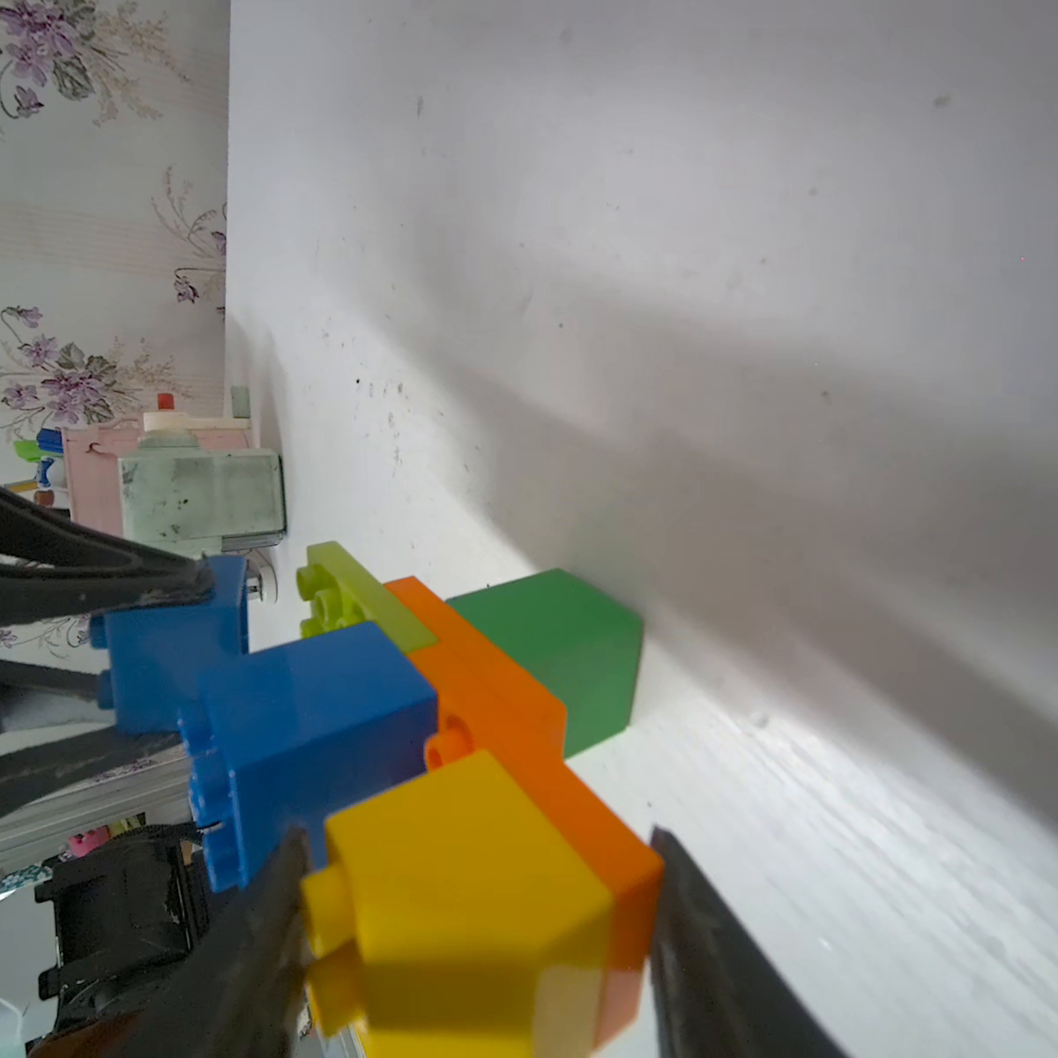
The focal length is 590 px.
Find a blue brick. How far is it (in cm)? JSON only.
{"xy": [309, 725], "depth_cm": 9.9}
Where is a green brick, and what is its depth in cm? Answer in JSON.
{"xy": [574, 648], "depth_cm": 13.7}
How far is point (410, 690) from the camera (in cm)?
10.5
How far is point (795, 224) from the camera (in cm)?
10.7
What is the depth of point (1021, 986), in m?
0.093
